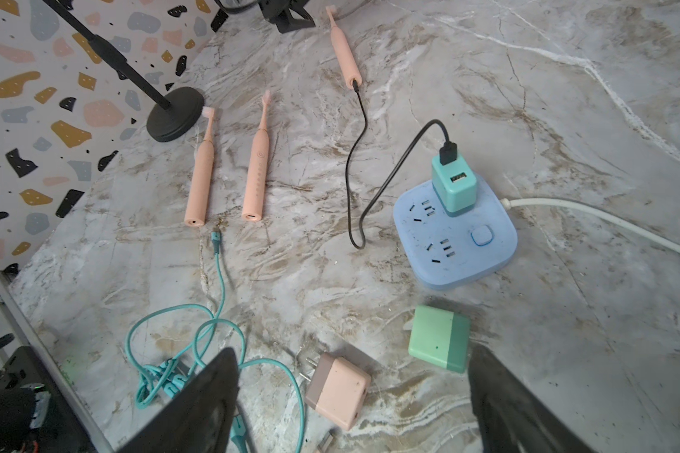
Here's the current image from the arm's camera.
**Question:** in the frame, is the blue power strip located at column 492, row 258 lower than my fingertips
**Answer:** no

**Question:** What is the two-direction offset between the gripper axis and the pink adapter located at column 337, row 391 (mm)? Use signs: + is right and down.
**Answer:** -16, 147

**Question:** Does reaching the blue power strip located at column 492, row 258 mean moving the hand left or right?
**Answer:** right

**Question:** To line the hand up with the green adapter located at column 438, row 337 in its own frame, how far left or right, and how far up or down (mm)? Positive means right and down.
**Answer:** 67, 105

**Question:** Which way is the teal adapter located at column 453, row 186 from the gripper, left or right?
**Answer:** right

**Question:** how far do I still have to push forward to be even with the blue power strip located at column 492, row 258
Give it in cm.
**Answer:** 13.3

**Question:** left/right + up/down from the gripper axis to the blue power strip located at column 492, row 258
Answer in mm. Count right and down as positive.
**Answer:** 116, 58

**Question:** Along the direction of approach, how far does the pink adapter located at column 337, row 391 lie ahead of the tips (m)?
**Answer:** 0.080

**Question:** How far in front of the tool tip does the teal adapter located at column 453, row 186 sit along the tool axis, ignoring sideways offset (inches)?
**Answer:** 5.8

